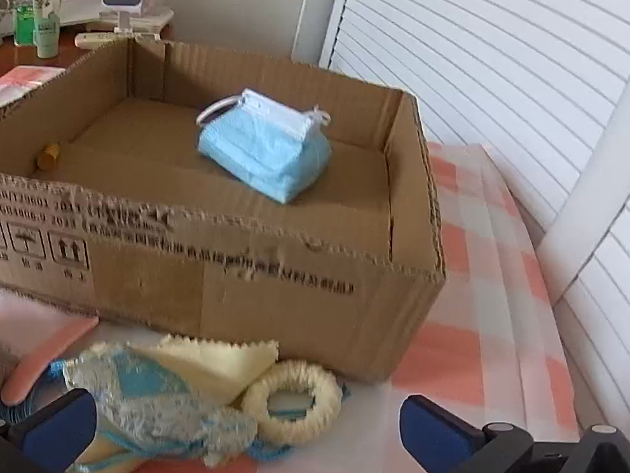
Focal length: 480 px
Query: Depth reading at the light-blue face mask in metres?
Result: roughly 0.293 metres
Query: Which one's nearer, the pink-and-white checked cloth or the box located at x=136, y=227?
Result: the box
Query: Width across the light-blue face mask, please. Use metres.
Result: roughly 0.057 metres
